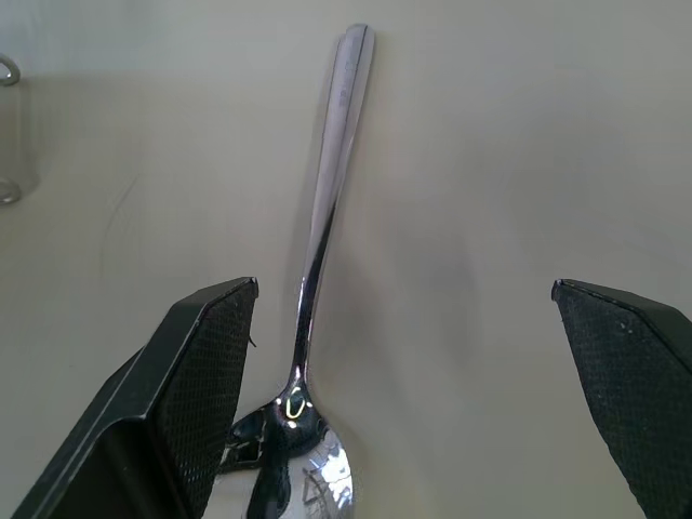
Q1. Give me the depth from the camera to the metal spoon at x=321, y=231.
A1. 0.131 m

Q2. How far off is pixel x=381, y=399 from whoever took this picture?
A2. 0.115 m

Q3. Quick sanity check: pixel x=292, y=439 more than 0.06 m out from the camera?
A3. Yes

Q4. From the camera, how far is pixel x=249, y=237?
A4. 0.132 m

